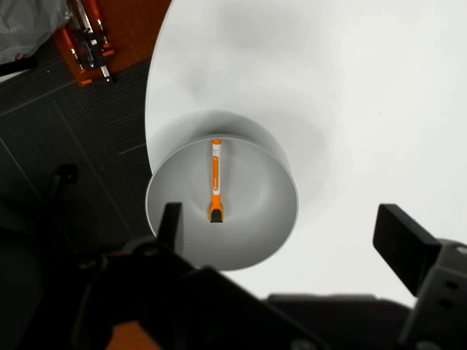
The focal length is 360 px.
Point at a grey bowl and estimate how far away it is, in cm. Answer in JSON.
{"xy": [259, 219], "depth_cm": 46.2}
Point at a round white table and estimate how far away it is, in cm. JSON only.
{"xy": [359, 121], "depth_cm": 41.7}
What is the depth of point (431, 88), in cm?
39.8
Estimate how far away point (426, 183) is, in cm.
44.5
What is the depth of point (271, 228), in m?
0.44
